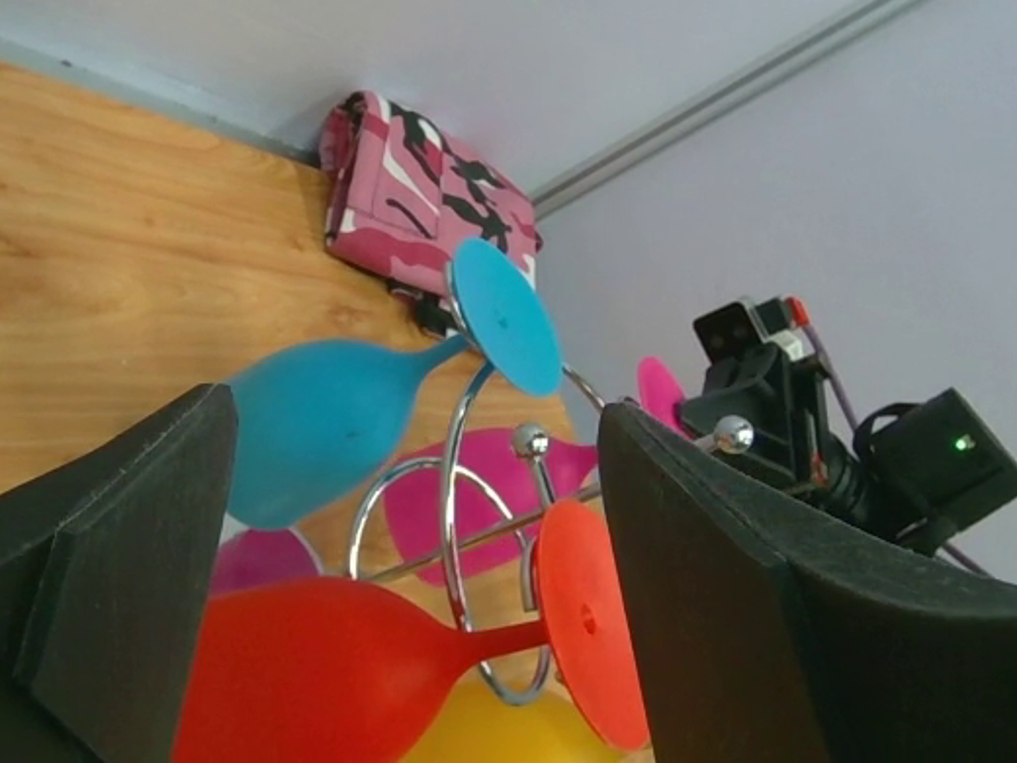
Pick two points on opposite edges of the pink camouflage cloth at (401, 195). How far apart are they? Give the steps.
Physical size ≈ 23.7 cm
Opposite edges: (321, 158), (535, 259)
Size in pixels = √((535 − 321)² + (259 − 158)²) = 237 px
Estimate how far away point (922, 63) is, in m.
0.85
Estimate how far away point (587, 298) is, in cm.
104.1
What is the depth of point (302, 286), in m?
0.67
